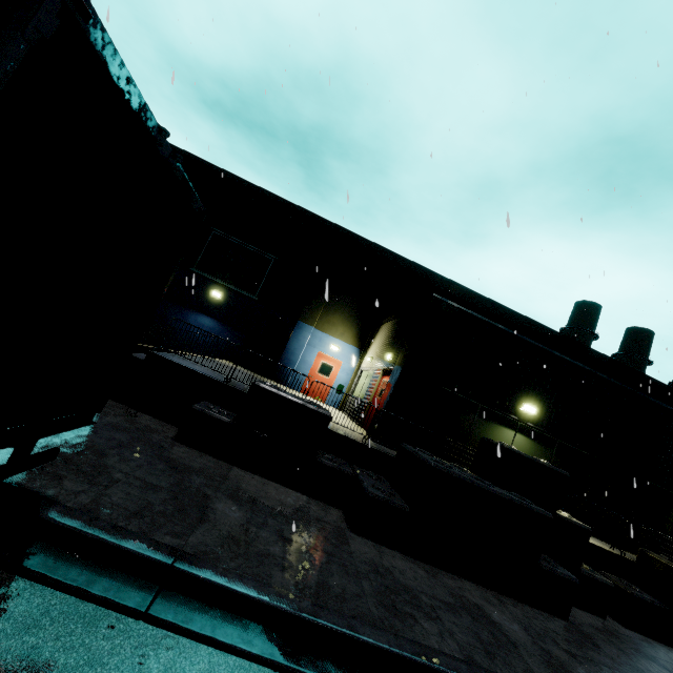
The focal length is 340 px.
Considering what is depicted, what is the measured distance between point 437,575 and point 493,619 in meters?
1.04

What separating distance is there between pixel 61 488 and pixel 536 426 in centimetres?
1233

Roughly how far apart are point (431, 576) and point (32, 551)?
19.6ft

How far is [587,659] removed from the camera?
5621 mm

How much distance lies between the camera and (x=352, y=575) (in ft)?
16.4

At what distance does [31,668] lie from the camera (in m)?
2.40

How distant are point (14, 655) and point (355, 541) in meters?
4.90

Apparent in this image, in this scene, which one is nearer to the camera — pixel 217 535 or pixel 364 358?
pixel 217 535

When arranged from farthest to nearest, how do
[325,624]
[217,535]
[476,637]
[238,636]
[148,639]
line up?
[476,637]
[217,535]
[325,624]
[238,636]
[148,639]

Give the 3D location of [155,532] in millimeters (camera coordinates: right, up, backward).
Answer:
(-2154, -2329, -3996)

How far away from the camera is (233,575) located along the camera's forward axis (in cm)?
382

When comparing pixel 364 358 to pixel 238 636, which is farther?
pixel 364 358

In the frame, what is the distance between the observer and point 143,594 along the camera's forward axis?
10.9 feet

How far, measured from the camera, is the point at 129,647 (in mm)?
2844

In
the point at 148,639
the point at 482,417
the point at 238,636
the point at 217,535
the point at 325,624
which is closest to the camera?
the point at 148,639

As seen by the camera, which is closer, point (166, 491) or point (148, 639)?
point (148, 639)

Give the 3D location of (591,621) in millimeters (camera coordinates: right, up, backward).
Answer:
(5669, -6347, -7480)

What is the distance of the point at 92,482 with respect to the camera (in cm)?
444

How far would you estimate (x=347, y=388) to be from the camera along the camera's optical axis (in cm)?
1834

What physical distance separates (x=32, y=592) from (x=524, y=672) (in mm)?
5829

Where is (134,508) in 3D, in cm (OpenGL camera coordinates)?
(-257, -219, -428)

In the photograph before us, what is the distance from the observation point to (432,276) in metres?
19.0

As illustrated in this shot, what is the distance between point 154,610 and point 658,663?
391 inches
